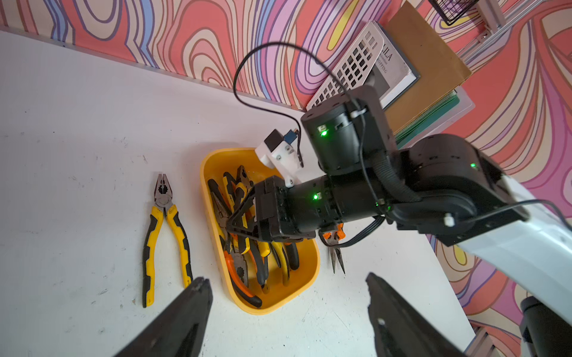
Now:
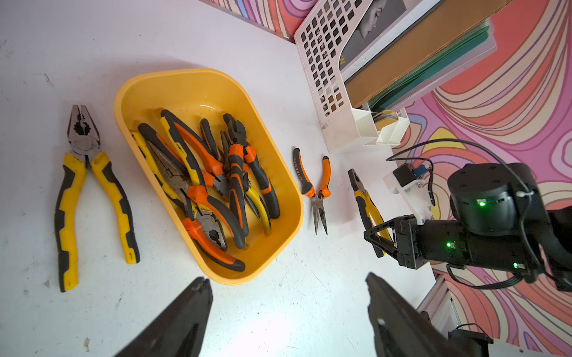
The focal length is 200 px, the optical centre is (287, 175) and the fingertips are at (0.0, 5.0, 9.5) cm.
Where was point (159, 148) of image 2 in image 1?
[218, 196]
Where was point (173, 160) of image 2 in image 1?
[225, 206]
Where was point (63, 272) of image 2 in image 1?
[145, 291]
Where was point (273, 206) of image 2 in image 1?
[293, 256]
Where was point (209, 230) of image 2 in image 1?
[237, 266]
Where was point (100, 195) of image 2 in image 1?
[170, 236]
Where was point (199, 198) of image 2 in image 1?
[236, 237]
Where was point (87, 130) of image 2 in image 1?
[165, 190]
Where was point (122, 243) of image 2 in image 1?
[182, 272]
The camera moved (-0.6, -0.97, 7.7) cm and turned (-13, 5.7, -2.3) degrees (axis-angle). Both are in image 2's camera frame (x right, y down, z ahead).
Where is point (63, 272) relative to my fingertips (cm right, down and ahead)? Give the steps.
Match in image 1: (145, 291)
Lens distortion: small
Corrected for the turn = (145, 291) rotated by (13, -5.7, 2.3) degrees = (125, 237)
Parallax in x = 125 - 63 = 62 px
Pixels from centre = 125 - 287 = -162 px
Depth = (focal length * move right - pixels from centre * move ahead) / parallax = (200 * (-0.6) - (-162) * 7.7) / 62 = (-120 - (-1247.4)) / 62 = 1127.4 / 62 = 18.2 cm
Right of the camera: about -20.4 cm
Down from the camera: about 8.3 cm
From the fingertips = (right, down, depth) - fingertips = (-20.4, 8.3, 18.2) - (0.0, 5.0, 9.5) = (-20.4, 3.3, 8.7) cm
Between the fingers? no
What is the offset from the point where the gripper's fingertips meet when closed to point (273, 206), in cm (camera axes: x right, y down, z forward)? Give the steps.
Match in image 1: (293, 256)
Lens distortion: small
Corrected for the turn = (293, 256) rotated by (13, -5.7, 2.3) degrees = (271, 207)
Parallax in x = 271 - 273 = -2 px, too small to triangulate
Depth: about 32.0 cm
Right of the camera: about -2.1 cm
Down from the camera: about 4.6 cm
From the fingertips = (right, down, depth) - fingertips = (-2.1, 4.6, 32.0) - (0.0, 5.0, 9.5) = (-2.1, -0.4, 22.5) cm
Between the fingers? no
